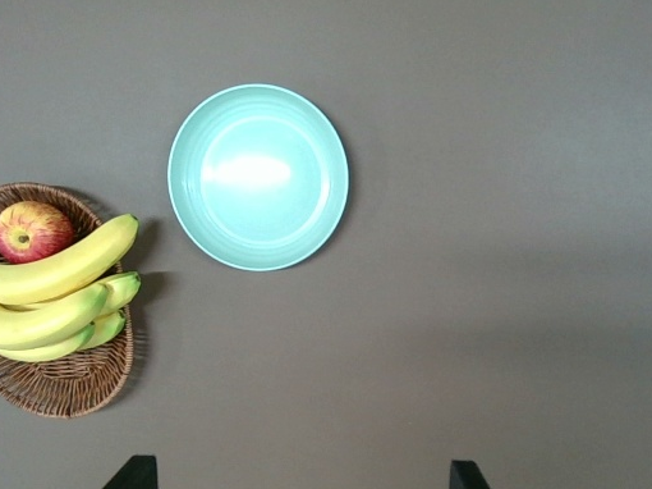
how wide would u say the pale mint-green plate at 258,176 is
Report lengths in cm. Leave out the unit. 19.4
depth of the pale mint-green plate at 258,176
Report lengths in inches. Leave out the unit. 21.8
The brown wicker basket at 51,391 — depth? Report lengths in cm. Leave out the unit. 61.1
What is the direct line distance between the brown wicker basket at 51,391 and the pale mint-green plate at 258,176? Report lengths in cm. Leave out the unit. 37.1
